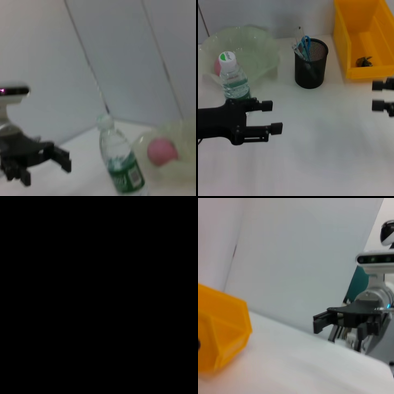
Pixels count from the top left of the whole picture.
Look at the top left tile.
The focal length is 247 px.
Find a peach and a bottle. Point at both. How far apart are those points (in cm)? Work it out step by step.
Peach: at (162, 150), depth ≈ 51.7 cm
Bottle: at (118, 165), depth ≈ 44.0 cm
Gap in the image plane ≈ 10.4 cm
Depth gap = 51.7 - 44.0 = 7.7 cm
Distance = √(gap in the image plane² + depth gap²) = √(10.4² + 7.7²) = 12.9 cm
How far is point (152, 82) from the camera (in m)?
0.687
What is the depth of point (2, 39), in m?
0.861
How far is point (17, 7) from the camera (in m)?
0.877
